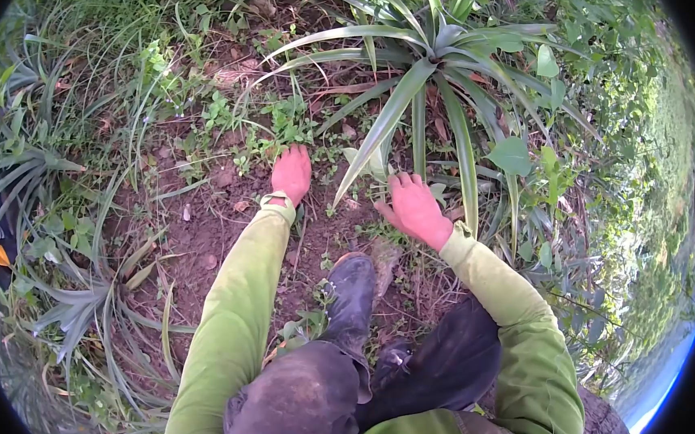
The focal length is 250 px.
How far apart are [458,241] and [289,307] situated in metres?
0.42

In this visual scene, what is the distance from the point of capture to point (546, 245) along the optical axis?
52.6cm

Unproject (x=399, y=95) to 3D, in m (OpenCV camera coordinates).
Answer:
(0.094, -0.212, 0.394)

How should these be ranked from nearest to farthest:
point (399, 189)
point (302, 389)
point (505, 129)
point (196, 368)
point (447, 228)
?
point (302, 389), point (196, 368), point (447, 228), point (399, 189), point (505, 129)

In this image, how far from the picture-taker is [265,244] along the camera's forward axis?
1.293 feet

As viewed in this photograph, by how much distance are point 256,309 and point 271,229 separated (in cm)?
14.5

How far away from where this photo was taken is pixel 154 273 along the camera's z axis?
1.677 ft

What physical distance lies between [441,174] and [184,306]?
810 mm

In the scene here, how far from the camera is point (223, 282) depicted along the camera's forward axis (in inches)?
12.40

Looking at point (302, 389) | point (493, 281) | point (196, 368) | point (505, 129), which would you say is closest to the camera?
point (302, 389)

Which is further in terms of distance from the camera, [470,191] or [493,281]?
[470,191]

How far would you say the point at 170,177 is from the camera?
1.740 feet

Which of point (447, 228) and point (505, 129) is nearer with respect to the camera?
point (447, 228)

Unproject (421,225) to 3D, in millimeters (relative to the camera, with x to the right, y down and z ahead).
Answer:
(121, 15, 397)

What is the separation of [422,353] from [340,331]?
197 millimetres

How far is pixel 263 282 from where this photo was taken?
35.7 cm

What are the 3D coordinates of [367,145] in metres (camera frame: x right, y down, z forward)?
(0.031, -0.109, 0.370)

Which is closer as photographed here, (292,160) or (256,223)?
(256,223)

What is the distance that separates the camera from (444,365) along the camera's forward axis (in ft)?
1.23

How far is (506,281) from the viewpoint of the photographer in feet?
1.04

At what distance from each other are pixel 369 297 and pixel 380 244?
0.451 ft

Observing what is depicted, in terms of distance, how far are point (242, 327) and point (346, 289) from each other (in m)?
0.30

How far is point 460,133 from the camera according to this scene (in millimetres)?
524
